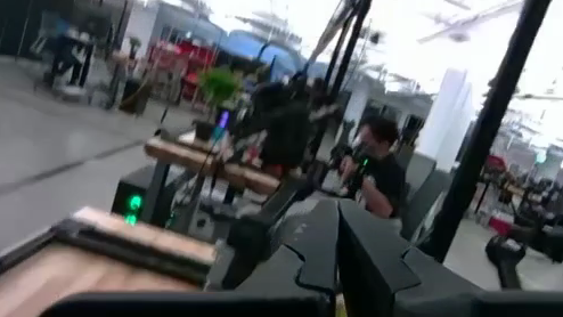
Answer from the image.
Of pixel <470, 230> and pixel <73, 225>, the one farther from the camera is pixel <470, 230>.
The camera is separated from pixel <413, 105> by 475cm.
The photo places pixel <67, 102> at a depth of 537cm.
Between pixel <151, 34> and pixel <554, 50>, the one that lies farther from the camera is pixel <151, 34>.
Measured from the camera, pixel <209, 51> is 509cm away.
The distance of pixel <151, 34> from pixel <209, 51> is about 84cm.
